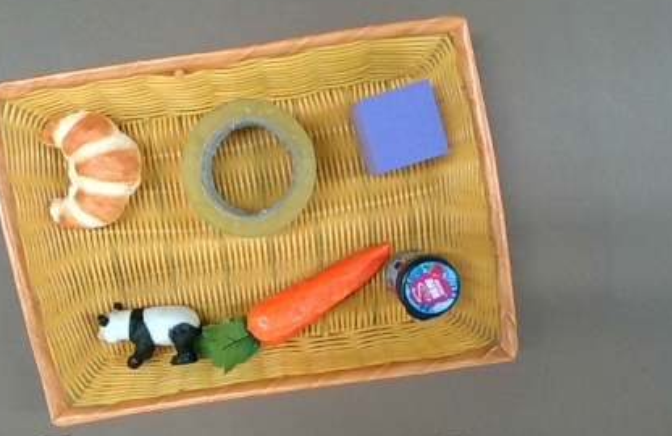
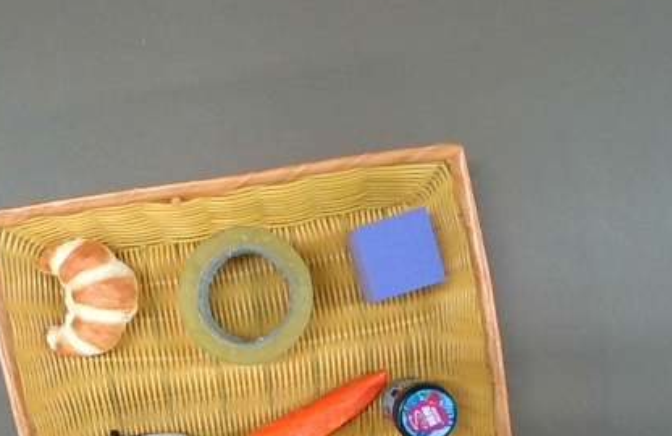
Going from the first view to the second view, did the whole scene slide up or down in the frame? Down
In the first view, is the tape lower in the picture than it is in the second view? No
